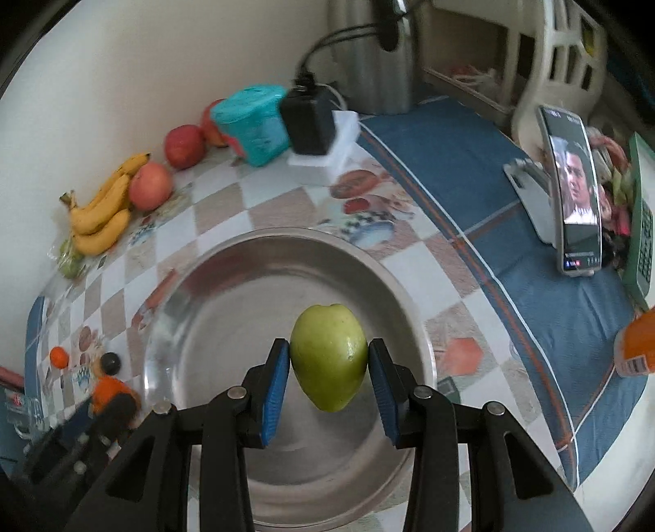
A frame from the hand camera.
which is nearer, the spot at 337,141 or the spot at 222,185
the spot at 337,141

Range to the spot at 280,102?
0.185 m

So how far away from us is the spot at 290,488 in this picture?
0.143 m

